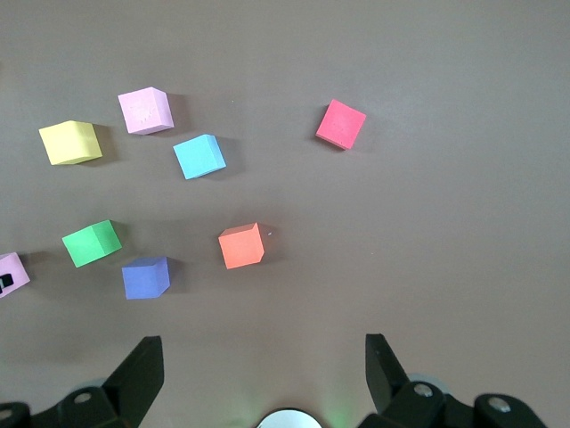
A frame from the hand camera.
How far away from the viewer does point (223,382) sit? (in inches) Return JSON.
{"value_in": 27.8}
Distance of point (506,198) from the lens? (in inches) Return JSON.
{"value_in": 24.3}
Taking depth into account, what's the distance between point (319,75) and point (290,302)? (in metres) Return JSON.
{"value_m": 0.422}
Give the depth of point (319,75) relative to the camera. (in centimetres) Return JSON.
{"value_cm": 59.8}
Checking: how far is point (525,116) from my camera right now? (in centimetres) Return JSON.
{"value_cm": 59.2}
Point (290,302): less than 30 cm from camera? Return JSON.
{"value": false}
